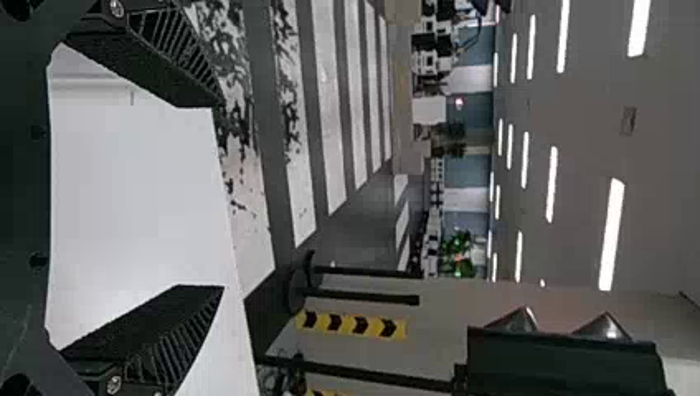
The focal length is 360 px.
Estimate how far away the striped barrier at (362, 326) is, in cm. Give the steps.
Physical size ≈ 79.2 cm
Edge pixels: (296, 319), (406, 331)
Size in pixels = √((406 - 296)² + (331 - 319)²) = 111 px
Distance = focal length × physical size / size in pixels = 360 × 79.2 / 111 = 256.9 cm
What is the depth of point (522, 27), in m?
8.336
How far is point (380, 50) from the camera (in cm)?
541.3
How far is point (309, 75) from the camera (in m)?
2.809
